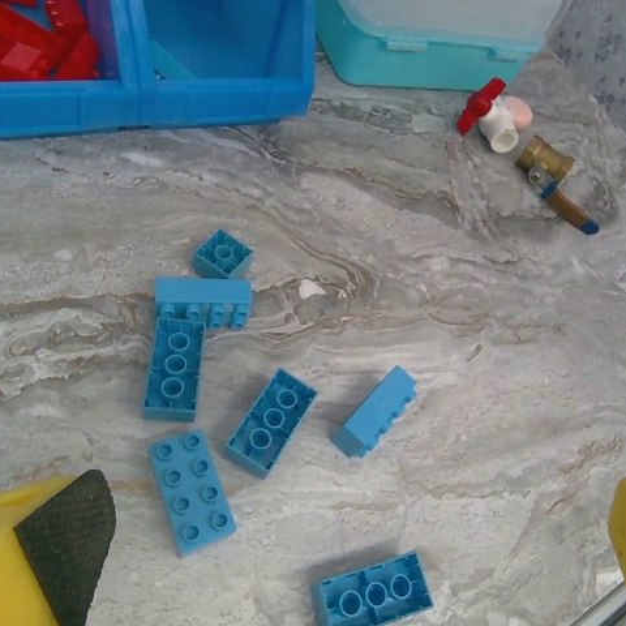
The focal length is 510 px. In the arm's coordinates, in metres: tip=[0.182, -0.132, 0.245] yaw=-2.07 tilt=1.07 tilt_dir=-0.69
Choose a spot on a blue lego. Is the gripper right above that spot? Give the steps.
Blue lego: at (387, 592)
Going straight down, the gripper lands at: (223, 604)
Error right in the picture ≈ 0.091 m
Error up in the picture ≈ 0.007 m
Picture right, in the arm's axes = (cos(yaw), sin(yaw)) = (cos(-2.07), sin(-2.07)) = (-0.479, -0.878)
Picture up, in the arm's axes = (-sin(yaw), cos(yaw)) = (0.878, -0.479)
Move = error right · picture right + error up · picture up = 0.091 · (-0.479, -0.878) + 0.007 · (0.878, -0.479) = (-0.037, -0.083) m
New position = tip + move = (0.182, -0.132) + (-0.037, -0.083) = (0.145, -0.215) m
Distance to move = √((-0.037)² + (-0.083)²) = 0.091 m
Lined up (within 0.02 m)? 0.091 ≥ 0.02, so no
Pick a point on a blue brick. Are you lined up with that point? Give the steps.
Blue brick: at (257, 444)
Going straight down, the gripper lands at: (223, 604)
Error right in the picture ≈ 0.008 m
Error up in the picture ≈ 0.088 m
Picture right, in the arm's axes = (cos(yaw), sin(yaw)) = (cos(-2.07), sin(-2.07)) = (-0.479, -0.878)
Picture up, in the arm's axes = (-sin(yaw), cos(yaw)) = (0.878, -0.479)
Move = error right · picture right + error up · picture up = 0.008 · (-0.479, -0.878) + 0.088 · (0.878, -0.479) = (0.073, -0.049) m
New position = tip + move = (0.182, -0.132) + (0.073, -0.049) = (0.255, -0.181) m
Distance to move = √(0.073² + (-0.049)²) = 0.088 m
Lined up (within 0.02 m)? 0.088 ≥ 0.02, so no
